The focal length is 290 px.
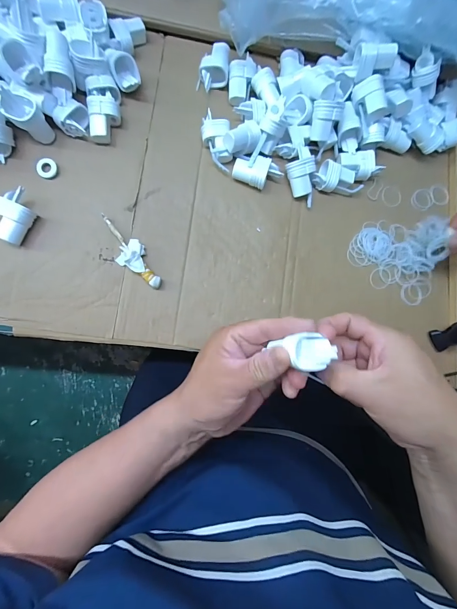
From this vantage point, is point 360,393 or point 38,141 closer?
point 360,393

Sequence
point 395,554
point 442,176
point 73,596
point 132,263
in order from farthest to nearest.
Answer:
point 442,176 > point 132,263 > point 395,554 > point 73,596

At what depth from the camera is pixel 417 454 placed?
246 mm

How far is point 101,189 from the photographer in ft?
1.155

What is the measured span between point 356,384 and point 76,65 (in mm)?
444

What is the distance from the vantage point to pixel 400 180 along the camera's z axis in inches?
16.28

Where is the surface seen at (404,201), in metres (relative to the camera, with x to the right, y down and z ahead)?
(0.253, -0.148, 0.414)

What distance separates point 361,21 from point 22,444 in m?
1.323

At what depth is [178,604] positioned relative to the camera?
203 mm

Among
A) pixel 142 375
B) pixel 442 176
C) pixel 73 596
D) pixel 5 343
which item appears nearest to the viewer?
pixel 73 596

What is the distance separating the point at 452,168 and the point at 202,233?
384mm

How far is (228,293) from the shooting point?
0.370m

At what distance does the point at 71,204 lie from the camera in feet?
1.136

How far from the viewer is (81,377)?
3.275 ft

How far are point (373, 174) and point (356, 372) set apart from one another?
29.1 centimetres

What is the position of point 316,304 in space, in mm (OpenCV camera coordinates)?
(117, 0, 382)

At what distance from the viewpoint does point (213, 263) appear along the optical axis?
0.369 m

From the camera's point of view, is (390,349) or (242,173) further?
(242,173)

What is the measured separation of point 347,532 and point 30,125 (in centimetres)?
51.8

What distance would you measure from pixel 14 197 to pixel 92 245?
0.301ft

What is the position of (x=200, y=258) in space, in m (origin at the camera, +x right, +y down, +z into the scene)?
(-0.036, -0.059, 0.367)

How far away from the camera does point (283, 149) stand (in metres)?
0.375

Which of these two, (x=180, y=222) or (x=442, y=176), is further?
(x=442, y=176)
